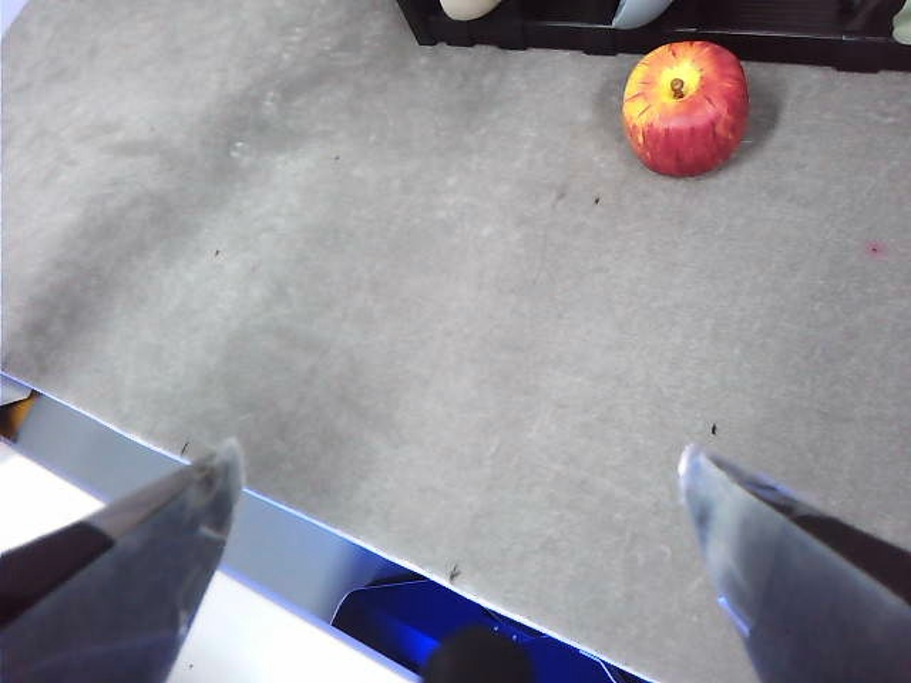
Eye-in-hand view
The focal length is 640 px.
Identify whether the end effector should move up or down in the wrist image to point at the apple at (683, 88). up
Along the approach direction, how far is the apple at (683, 88) past the fingertips (millimeters)? A rough figure will do. 269
In the left-right direction, how far is the apple at (683, 88) from the fingers (millimeters)? A rough figure will do. right: 121
